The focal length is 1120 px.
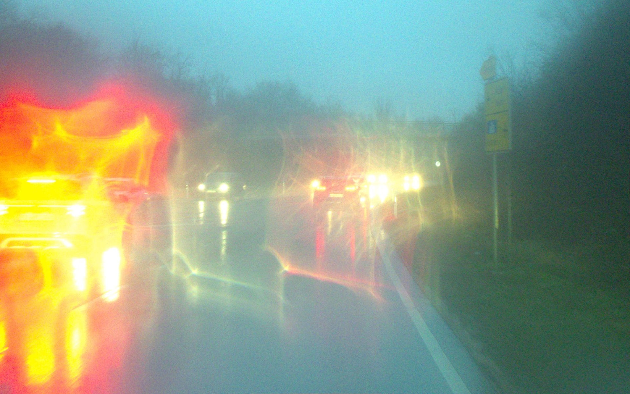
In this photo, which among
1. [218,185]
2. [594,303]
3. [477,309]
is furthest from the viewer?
[218,185]

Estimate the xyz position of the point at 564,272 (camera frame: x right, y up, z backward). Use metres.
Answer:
(4.66, -1.45, -20.77)

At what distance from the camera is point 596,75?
26887mm

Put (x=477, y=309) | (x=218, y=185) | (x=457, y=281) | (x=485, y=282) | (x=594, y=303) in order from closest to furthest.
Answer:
(x=477, y=309) < (x=594, y=303) < (x=485, y=282) < (x=457, y=281) < (x=218, y=185)

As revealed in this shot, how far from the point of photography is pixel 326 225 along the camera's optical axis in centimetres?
4171

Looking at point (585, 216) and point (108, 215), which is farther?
point (585, 216)

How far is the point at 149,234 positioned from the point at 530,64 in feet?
22.3

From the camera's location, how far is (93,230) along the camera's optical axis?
57.8 ft

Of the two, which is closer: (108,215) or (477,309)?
(477,309)

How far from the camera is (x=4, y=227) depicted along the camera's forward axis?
17.6 meters

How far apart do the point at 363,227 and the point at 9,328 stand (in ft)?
82.0

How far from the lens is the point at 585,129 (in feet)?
95.1

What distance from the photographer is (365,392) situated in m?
8.04

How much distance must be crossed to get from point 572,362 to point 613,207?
52.4ft

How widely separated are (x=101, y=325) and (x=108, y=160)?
2595mm

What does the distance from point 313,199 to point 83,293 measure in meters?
24.4

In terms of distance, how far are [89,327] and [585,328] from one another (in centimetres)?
896

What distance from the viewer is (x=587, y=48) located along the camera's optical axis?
2717cm

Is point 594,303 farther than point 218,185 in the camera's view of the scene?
No

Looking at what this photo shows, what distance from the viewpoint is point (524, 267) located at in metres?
21.2

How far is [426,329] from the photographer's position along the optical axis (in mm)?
11583

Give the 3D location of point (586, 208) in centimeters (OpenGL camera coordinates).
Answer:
(667, -38, -2738)

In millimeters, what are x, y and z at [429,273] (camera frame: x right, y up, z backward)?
(1857, -1275, -17968)
